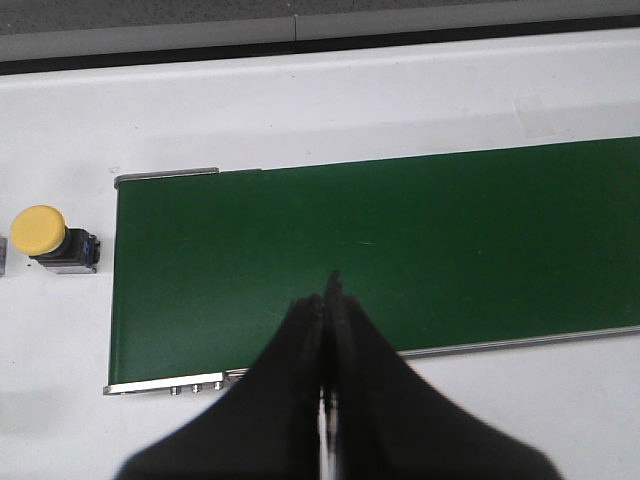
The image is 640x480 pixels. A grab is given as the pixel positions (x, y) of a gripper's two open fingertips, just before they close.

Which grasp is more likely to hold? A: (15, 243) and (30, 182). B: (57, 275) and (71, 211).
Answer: B

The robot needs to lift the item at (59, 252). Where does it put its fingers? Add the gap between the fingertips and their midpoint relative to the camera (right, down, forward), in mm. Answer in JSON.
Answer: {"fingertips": [[54, 203], [59, 282]], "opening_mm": 66, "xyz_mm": [-203, 18, 381]}

